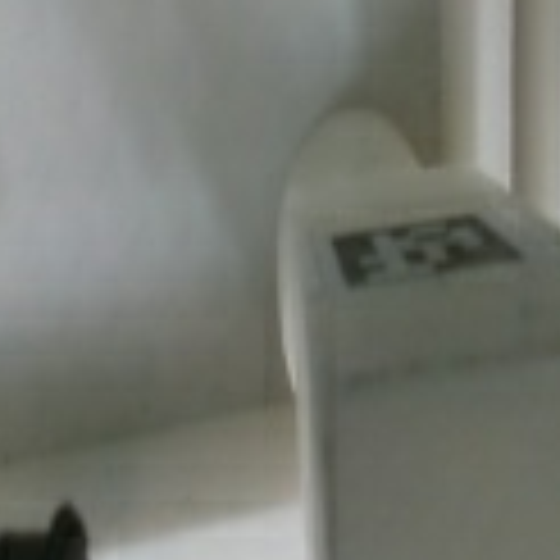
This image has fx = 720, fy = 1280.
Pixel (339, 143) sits 14.2 cm from the camera.
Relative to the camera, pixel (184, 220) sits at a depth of 15.0 cm.
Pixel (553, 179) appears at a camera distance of 12.4 cm.
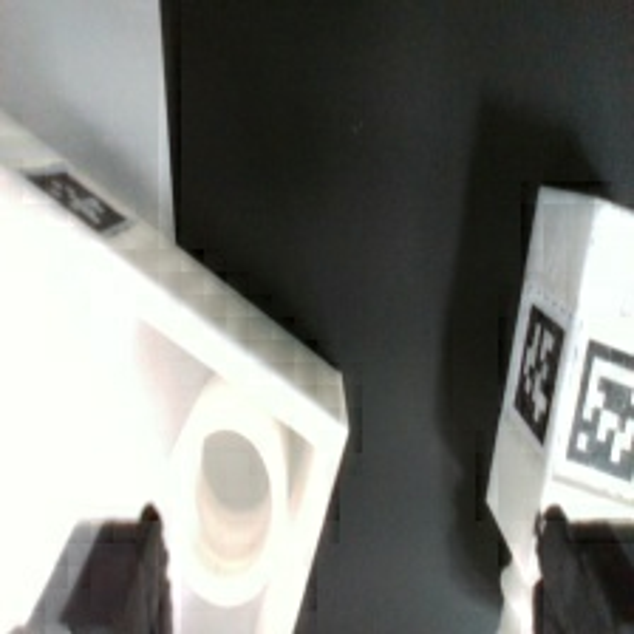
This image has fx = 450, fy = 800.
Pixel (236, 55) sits 14.0 cm from the camera.
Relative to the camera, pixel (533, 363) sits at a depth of 14.0 cm.
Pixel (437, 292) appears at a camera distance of 15.1 cm.
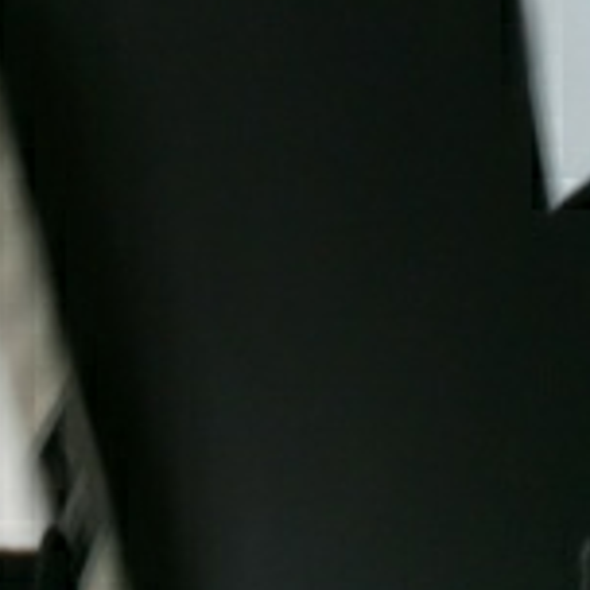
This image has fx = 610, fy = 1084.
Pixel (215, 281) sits 16.1 cm from the camera.
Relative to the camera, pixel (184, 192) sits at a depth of 15.8 cm.
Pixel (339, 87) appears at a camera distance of 15.7 cm.
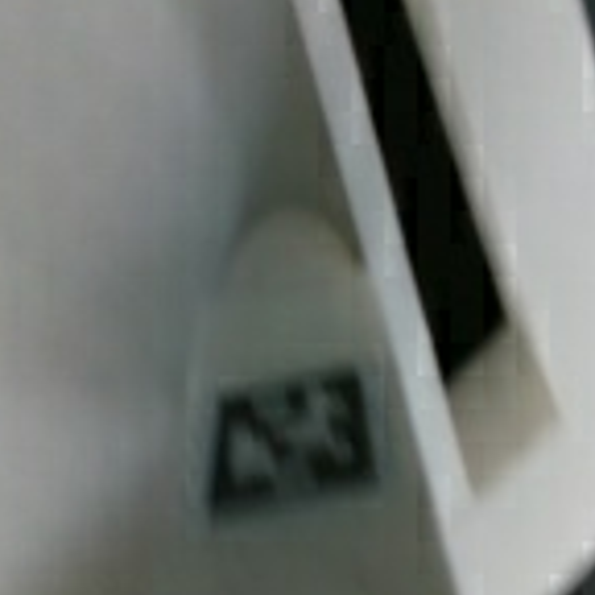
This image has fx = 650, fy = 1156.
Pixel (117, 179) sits 13.7 cm from the camera.
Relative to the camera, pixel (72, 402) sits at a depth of 14.6 cm.
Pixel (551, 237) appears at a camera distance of 11.4 cm.
